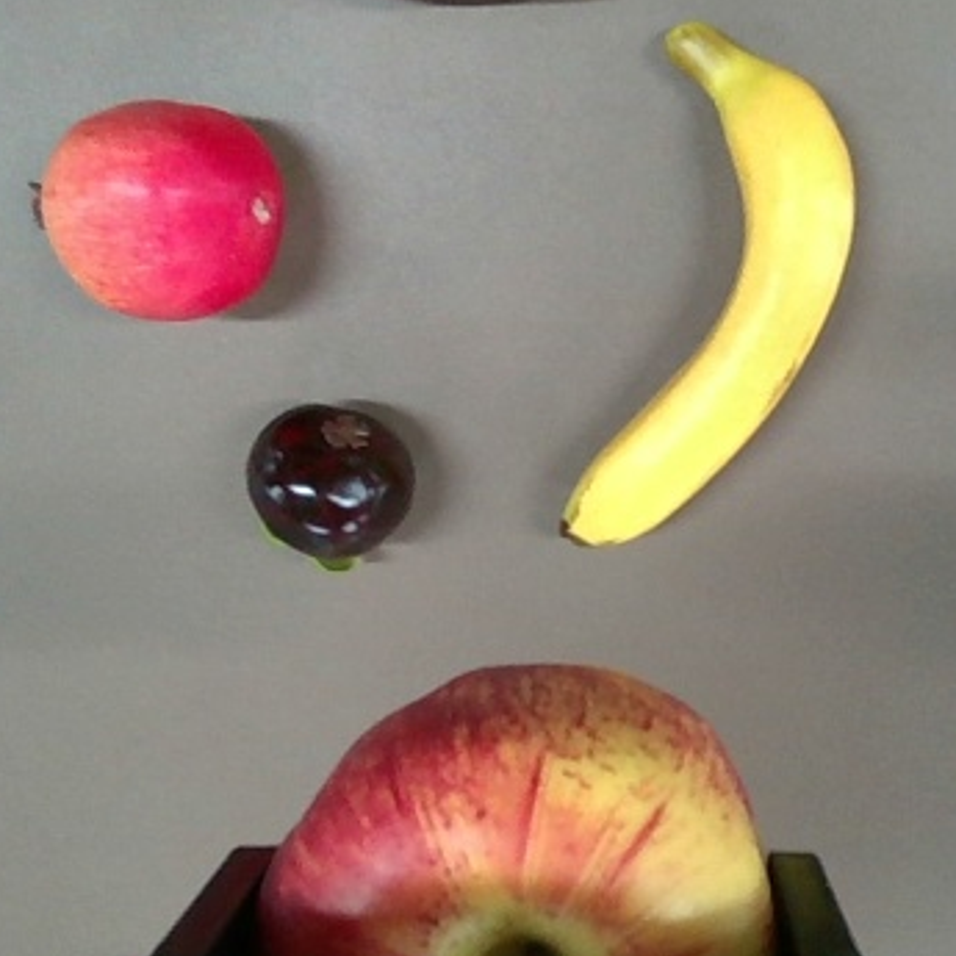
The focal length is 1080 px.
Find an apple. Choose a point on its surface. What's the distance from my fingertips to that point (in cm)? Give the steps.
Where the fingertips would meet: pixel (523, 927), depth ≈ 16.4 cm
Apple: pixel (522, 929), depth ≈ 12.8 cm
Forward = object depth - fingertip depth = 12.8 - 16.4 = -3.6 cm
Right of the fingertips ≈ 0.2 cm
Down from the fingertips ≈ -1.3 cm
Straight-line distance = sqrt(forward^2 + right^2 + down^2) = sqrt((-3.6)^2 + 0.2^2 + (-1.3)^2) = 3.8 cm
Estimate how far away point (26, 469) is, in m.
0.448
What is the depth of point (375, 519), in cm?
39.6
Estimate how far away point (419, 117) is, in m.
0.400
